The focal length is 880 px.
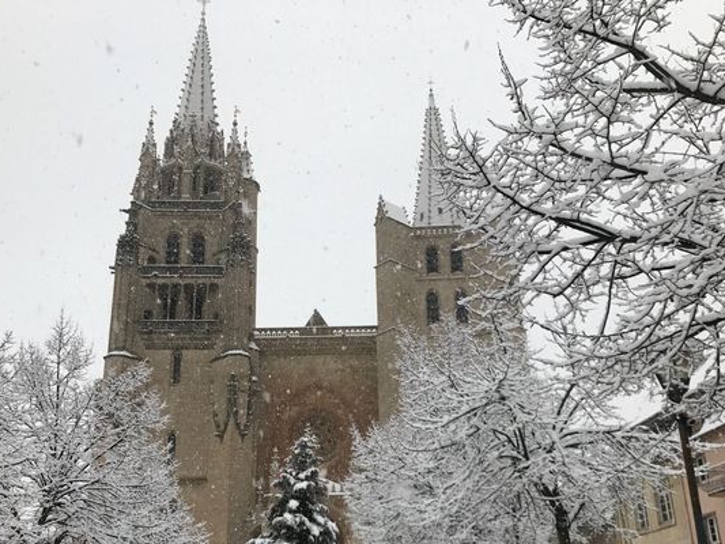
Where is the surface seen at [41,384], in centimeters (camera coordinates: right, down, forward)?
(-673, 235, 1836)

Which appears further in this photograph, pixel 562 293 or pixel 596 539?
pixel 596 539

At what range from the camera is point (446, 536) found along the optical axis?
18.2 meters

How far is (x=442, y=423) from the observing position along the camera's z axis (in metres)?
12.1

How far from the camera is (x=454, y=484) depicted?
44.4 feet

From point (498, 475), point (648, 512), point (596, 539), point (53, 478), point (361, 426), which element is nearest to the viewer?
point (498, 475)

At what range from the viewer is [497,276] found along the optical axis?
22.9 ft

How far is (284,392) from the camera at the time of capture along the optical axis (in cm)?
4491

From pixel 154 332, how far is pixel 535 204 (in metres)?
39.3

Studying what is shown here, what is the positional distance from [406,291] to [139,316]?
13.7 metres

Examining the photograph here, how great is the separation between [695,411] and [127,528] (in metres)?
13.6

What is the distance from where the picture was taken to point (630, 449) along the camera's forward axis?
13.2 m

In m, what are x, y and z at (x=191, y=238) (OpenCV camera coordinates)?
(-9.50, -1.85, 48.70)

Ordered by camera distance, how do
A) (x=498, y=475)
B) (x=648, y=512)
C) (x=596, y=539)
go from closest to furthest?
1. (x=498, y=475)
2. (x=648, y=512)
3. (x=596, y=539)

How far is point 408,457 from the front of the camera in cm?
1969

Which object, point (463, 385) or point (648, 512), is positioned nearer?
point (463, 385)

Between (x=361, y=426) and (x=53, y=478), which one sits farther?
(x=361, y=426)

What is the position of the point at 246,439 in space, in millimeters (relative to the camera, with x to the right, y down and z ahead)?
(-5433, 7894, 41323)

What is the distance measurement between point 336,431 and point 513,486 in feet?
104

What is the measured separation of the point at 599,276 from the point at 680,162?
996 mm

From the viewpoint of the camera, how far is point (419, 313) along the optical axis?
1801 inches

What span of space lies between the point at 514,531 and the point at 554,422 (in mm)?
4002

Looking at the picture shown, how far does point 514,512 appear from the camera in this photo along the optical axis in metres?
14.9
